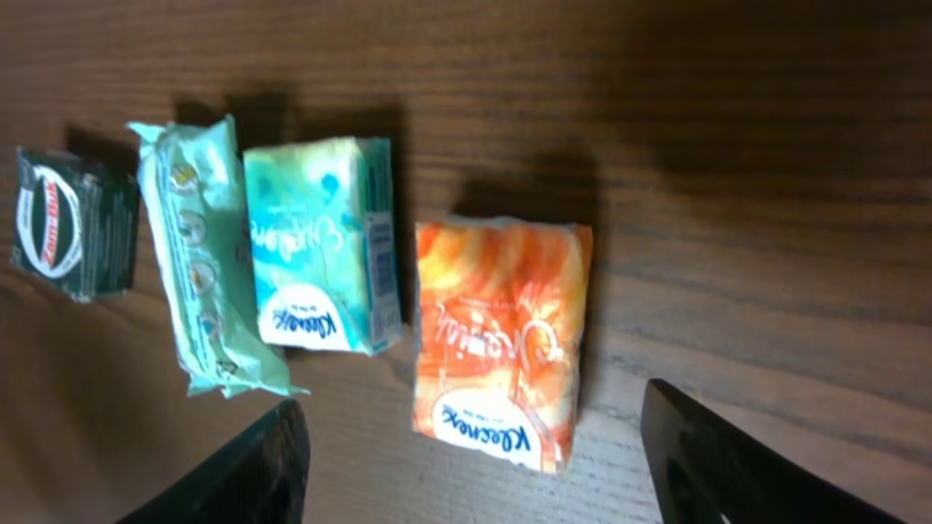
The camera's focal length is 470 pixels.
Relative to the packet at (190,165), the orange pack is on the right in the image.
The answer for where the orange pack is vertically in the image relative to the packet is down.
